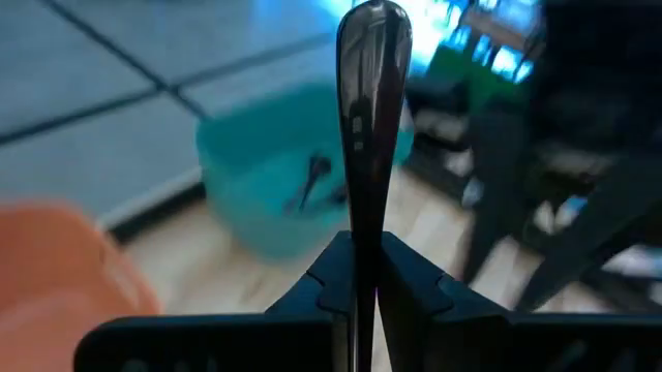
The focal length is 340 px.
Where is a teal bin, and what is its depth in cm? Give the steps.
Position in the image: (259, 144)
Endpoints: (263, 99), (289, 257)
Size in the image = sqrt((289 - 263)**2 + (257 - 99)**2) = 160 px
Physical size ~ 20.9 cm
Depth = focal length * physical size / size in the image = 340 * 20.9 / 160 = 44.4 cm
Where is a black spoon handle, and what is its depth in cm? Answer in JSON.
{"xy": [373, 51], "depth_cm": 7.4}
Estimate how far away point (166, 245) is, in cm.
39.4
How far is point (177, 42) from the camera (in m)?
2.259
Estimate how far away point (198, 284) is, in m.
0.373
